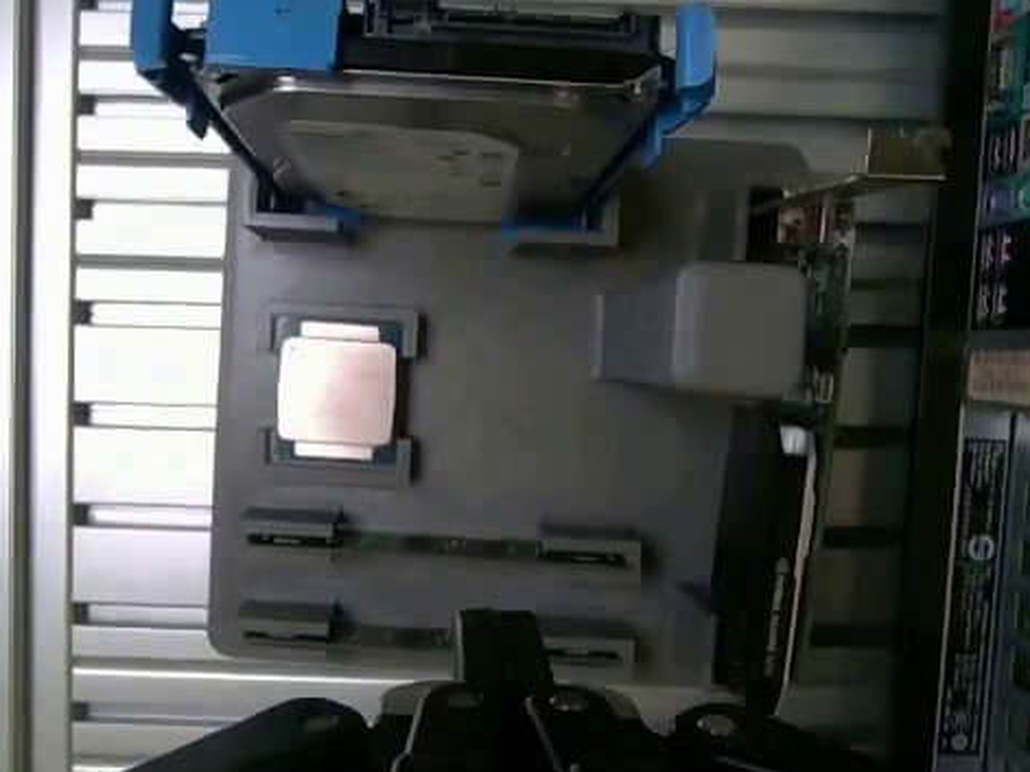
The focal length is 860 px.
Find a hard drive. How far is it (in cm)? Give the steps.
Pixel: (410, 108)
Endpoints: (153, 82), (682, 124)
Apparent size = √((682 − 153)² + (124 − 82)²) = 531 px
Actual size ≈ 11.4 cm
Distance = focal length × actual size / apparent size = 860 × 11.4 / 531 = 18.5 cm
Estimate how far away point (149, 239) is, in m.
0.336
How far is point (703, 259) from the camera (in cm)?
31.8
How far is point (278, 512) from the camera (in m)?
0.320
